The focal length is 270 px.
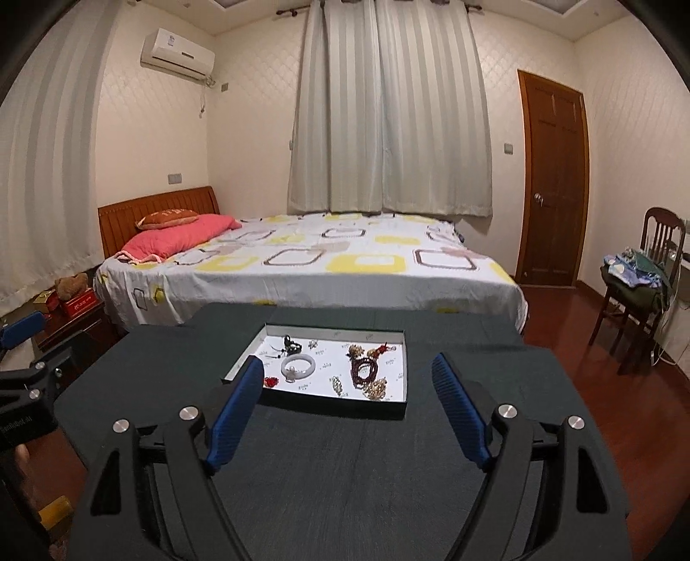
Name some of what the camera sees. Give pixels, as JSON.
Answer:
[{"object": "dark red bead strand", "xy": [363, 373]}, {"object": "white bangle", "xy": [298, 366]}]

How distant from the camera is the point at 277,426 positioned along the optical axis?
370 millimetres

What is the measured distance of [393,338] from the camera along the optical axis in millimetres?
561

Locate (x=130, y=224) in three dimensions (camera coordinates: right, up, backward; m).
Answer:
(-1.466, 0.446, -1.290)

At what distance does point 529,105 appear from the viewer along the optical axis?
56.88 inches

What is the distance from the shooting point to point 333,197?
202.4cm

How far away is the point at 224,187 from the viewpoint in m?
2.201

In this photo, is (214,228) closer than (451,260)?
No

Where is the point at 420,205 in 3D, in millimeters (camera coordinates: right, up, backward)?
(561, 667, -1932)

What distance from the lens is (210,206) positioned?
86.26 inches

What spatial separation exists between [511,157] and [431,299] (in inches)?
73.37

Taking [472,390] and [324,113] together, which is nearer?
[472,390]

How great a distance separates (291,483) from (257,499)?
5.3 cm

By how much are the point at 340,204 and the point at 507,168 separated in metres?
1.461

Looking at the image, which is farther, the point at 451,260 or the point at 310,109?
the point at 310,109

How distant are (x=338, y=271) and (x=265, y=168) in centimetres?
178.3

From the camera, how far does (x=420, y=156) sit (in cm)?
178.5

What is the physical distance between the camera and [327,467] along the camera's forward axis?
11.93 inches
